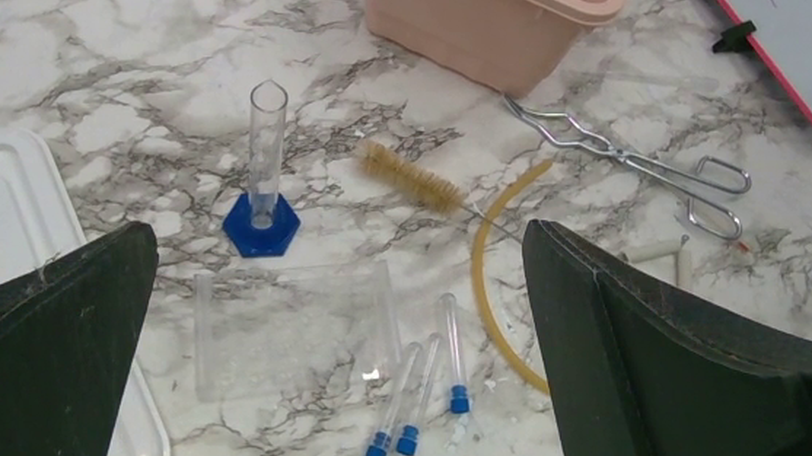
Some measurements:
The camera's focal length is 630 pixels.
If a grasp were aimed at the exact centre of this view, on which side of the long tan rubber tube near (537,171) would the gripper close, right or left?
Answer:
left
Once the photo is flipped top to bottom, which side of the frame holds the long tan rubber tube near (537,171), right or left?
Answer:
right
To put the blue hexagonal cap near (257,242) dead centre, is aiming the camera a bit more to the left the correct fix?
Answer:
yes
